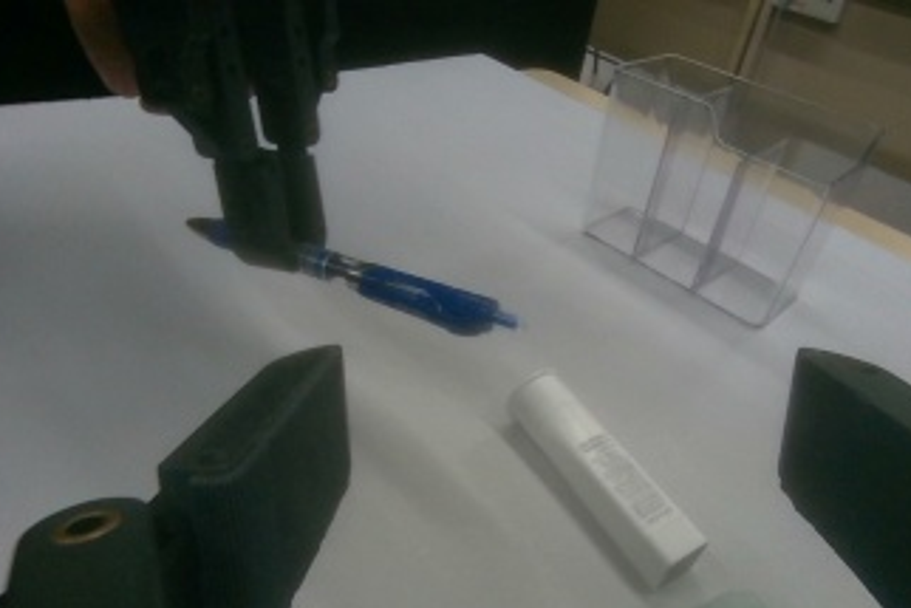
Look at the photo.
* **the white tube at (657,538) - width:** 2.4 cm.
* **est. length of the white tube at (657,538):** 8.8 cm.
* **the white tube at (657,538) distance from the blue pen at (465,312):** 9.7 cm.
